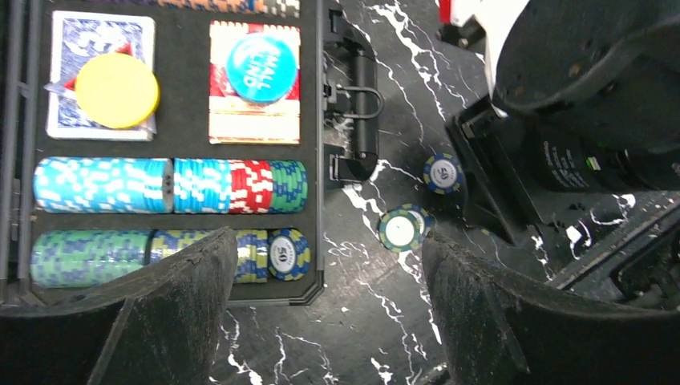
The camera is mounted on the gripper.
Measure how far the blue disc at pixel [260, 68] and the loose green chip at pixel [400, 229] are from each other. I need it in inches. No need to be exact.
7 inches.

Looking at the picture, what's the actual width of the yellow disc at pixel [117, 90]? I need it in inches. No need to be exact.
2 inches.

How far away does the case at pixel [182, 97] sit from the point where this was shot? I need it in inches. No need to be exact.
10 inches.

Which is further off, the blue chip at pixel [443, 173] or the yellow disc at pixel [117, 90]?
The blue chip.

